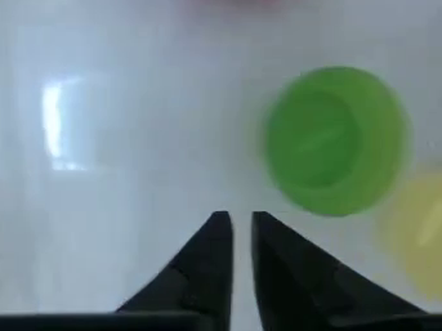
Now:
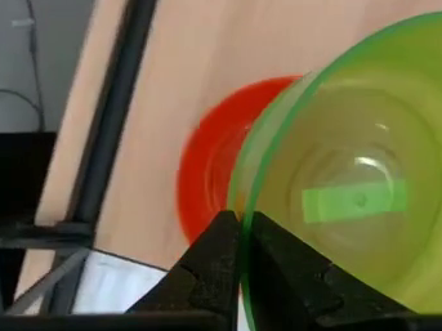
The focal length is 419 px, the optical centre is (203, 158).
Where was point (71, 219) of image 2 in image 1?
out of view
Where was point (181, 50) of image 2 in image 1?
out of view
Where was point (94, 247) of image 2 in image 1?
out of view
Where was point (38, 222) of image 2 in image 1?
out of view
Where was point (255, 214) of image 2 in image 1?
on the gripper
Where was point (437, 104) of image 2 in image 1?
out of view
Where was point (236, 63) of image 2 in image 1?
out of view
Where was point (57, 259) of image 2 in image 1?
out of view
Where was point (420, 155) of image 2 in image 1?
out of view
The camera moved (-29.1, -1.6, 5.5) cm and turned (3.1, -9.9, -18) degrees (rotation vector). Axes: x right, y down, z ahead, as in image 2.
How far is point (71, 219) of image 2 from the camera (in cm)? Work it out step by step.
Same point in image 1: out of view, so can't triangulate
Estimated depth ≈ 30.7 cm
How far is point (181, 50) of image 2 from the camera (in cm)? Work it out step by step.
Same point in image 1: out of view, so can't triangulate
Estimated depth ≈ 25.3 cm
